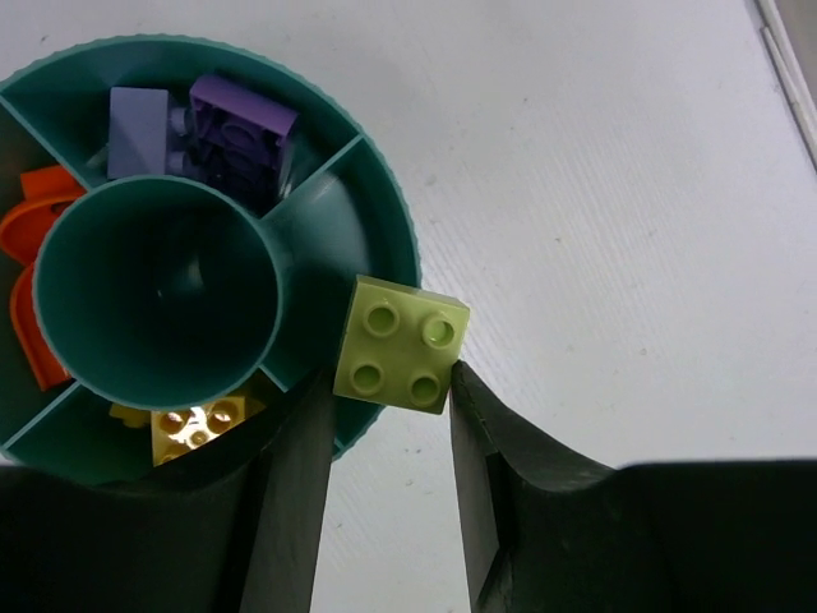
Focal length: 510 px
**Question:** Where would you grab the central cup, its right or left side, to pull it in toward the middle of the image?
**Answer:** Right

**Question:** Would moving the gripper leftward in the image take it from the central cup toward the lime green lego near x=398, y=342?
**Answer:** No

